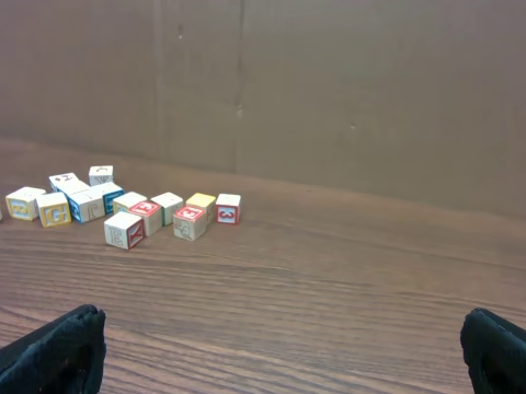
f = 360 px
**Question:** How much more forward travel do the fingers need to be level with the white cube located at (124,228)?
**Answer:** About 27.2 cm along the axis.

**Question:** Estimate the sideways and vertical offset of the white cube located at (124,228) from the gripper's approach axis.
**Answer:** Go 19.0 cm to the left and 12.6 cm down.

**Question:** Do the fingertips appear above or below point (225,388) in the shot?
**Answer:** The fingertips appear above point (225,388) in the shot.

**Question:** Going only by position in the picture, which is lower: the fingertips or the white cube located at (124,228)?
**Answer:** The fingertips are lower in the picture.

